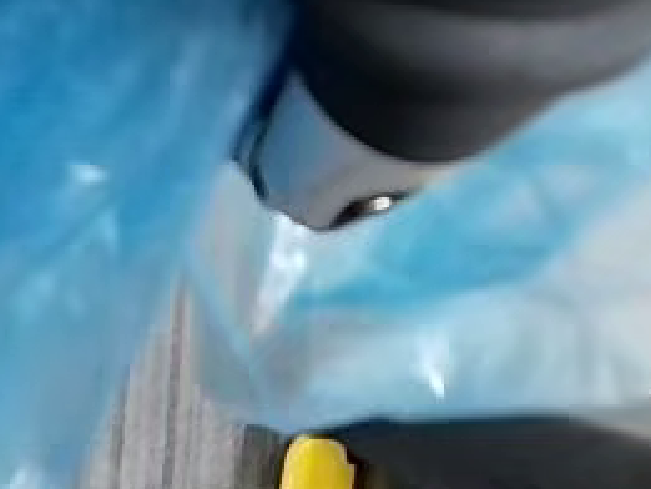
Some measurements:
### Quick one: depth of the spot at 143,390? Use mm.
717

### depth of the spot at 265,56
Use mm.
82

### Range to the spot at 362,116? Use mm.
78

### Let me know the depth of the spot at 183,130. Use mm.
83

